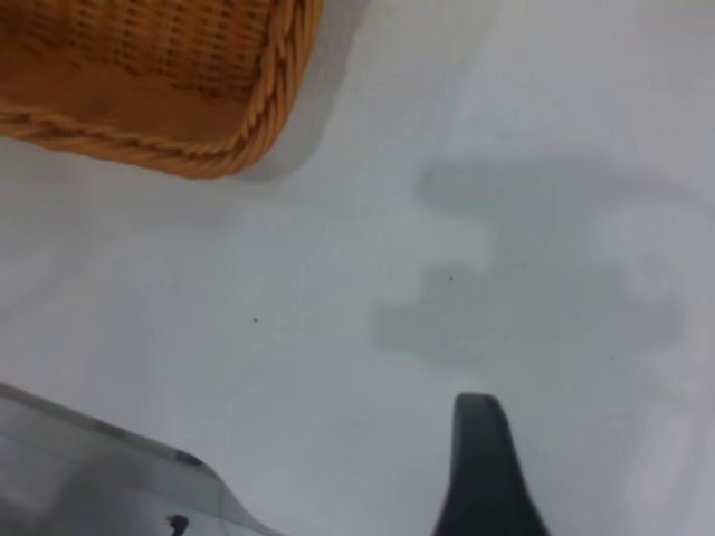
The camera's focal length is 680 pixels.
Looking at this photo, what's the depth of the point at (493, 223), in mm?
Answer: It's 358 millimetres away.
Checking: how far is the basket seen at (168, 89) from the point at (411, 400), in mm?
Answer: 208 millimetres
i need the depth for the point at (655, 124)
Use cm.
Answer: Somewhere near 34.8 centimetres.
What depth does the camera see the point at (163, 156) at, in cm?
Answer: The point at (163, 156) sits about 27.2 centimetres away.
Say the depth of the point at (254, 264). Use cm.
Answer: 36.9 centimetres, roughly.
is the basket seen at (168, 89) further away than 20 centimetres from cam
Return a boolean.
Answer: true
